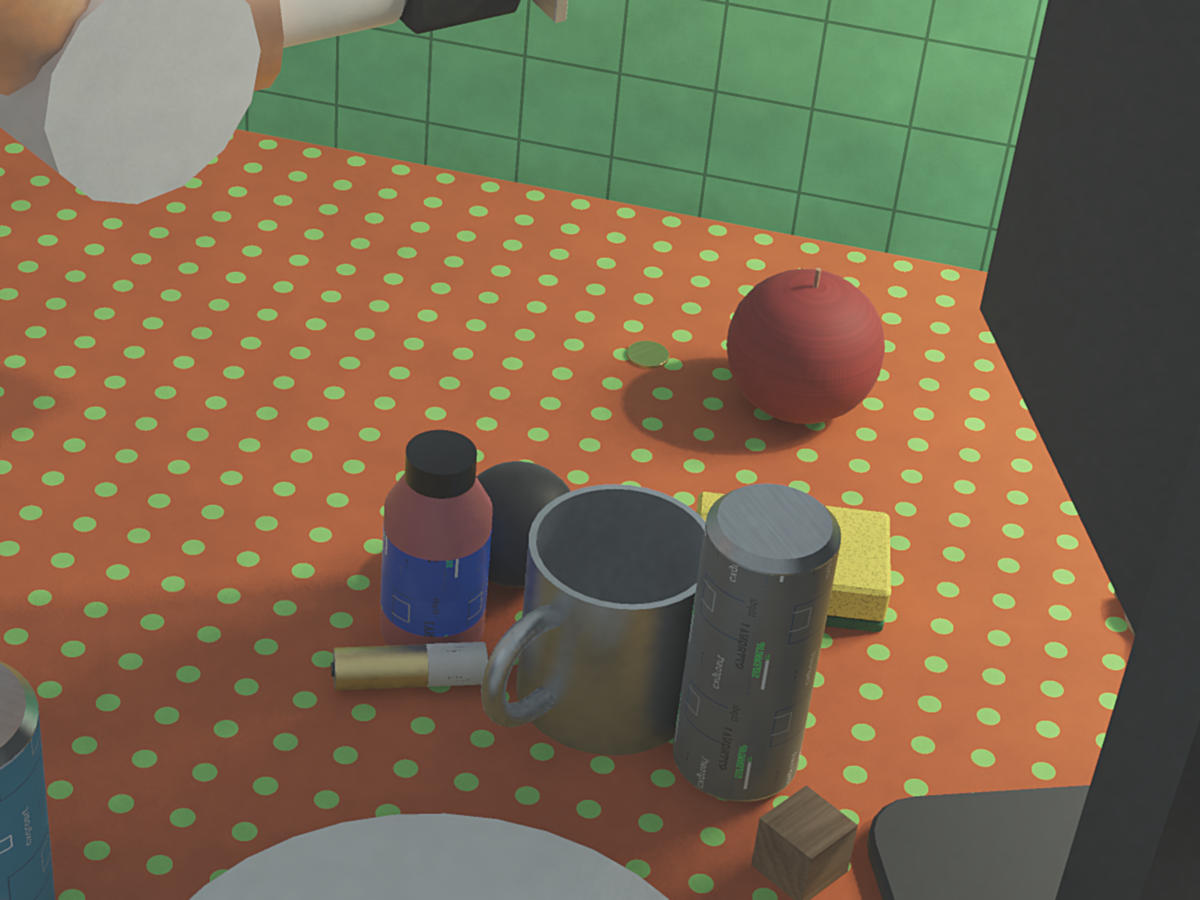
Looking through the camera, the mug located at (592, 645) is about 977 millimetres away.
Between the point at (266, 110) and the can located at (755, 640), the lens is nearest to the can located at (755, 640).
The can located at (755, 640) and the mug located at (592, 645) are 75 millimetres apart.
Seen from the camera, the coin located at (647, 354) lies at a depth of 1236 millimetres.
